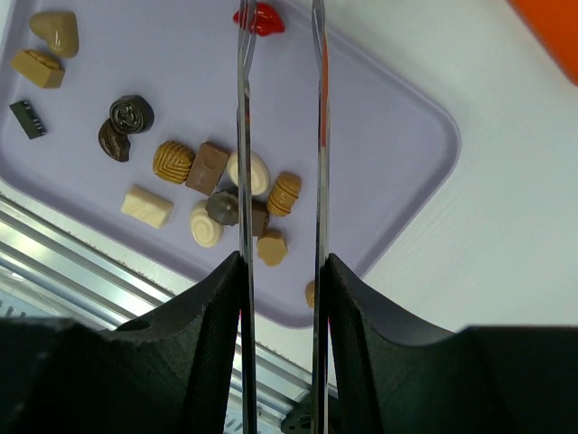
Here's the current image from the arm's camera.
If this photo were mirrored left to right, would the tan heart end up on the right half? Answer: Yes.
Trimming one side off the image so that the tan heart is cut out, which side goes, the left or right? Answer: Left.
